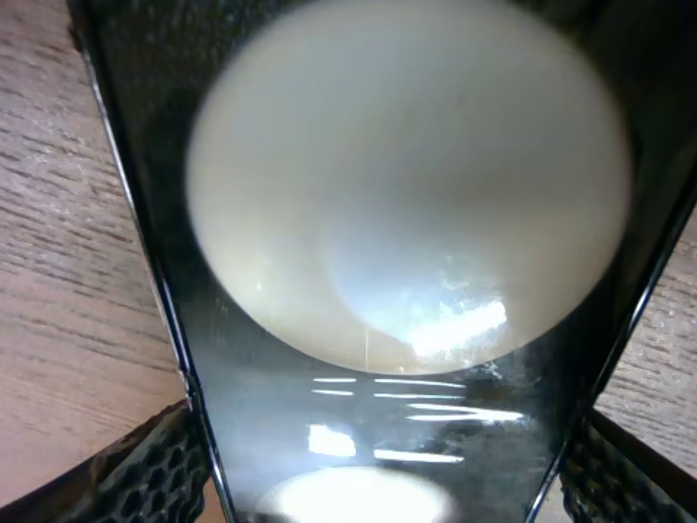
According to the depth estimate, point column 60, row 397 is thirteen centimetres from the camera.
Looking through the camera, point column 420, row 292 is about seven centimetres away.
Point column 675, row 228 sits seven centimetres from the camera.
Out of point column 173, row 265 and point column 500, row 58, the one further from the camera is point column 173, row 265.
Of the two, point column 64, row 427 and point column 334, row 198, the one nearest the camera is point column 334, row 198.
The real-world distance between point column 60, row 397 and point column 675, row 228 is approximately fourteen centimetres.
